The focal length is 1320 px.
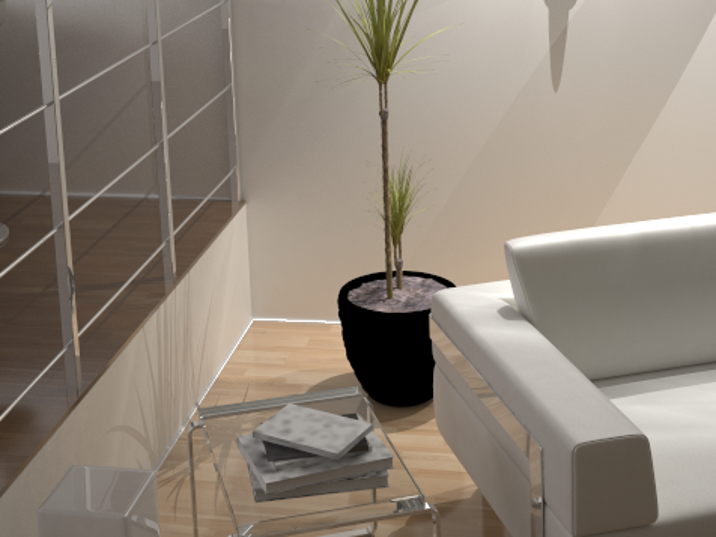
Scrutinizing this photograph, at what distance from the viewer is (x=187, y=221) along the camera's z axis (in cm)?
448

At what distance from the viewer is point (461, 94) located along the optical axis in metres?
4.42

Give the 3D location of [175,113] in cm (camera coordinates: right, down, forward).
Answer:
(-65, -54, 462)

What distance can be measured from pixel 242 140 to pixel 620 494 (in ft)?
7.42

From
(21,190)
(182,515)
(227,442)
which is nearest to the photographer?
(227,442)

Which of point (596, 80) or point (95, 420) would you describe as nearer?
point (95, 420)

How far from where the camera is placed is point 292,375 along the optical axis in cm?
440

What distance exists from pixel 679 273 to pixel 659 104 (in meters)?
1.09

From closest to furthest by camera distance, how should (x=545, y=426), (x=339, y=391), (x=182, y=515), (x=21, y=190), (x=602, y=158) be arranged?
(x=545, y=426) → (x=339, y=391) → (x=182, y=515) → (x=602, y=158) → (x=21, y=190)

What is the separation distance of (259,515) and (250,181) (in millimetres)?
2013

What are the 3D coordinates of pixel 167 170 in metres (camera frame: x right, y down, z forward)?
(-0.56, -0.29, 3.86)

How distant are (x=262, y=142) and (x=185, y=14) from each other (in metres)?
0.52

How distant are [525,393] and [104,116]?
230cm

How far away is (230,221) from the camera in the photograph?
4511 mm

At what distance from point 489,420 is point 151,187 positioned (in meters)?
2.00

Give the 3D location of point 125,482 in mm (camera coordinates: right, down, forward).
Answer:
(-480, 432, 2806)

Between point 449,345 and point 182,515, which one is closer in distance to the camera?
point 449,345

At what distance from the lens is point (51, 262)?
4137 mm

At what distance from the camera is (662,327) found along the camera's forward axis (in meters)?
3.39

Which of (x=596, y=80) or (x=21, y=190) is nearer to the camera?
(x=596, y=80)

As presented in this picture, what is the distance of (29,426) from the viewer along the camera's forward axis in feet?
10.2

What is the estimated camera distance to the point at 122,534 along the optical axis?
269 centimetres

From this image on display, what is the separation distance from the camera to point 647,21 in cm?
423
